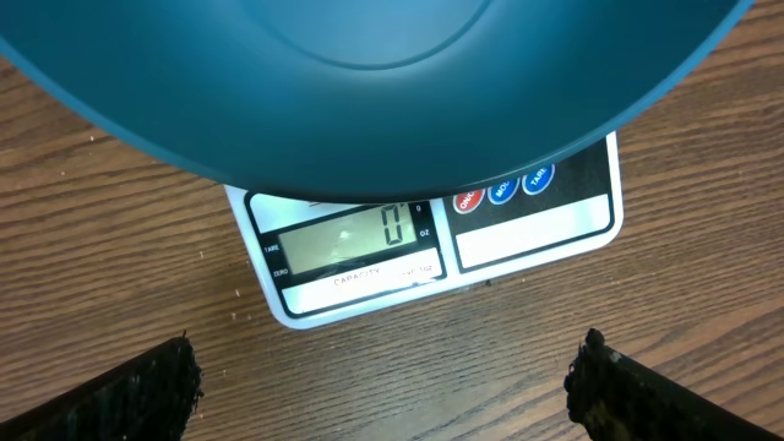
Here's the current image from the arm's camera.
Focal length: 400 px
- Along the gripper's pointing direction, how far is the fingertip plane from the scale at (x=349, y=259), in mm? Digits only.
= 66
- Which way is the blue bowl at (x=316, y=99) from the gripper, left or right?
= left
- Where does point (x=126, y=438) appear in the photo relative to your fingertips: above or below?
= Below
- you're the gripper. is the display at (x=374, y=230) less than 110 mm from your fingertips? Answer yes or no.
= Yes
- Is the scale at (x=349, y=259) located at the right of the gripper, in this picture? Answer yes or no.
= No
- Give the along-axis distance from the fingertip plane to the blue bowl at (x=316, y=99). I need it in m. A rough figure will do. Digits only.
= 0.06
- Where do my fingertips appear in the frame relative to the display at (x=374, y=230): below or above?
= Below
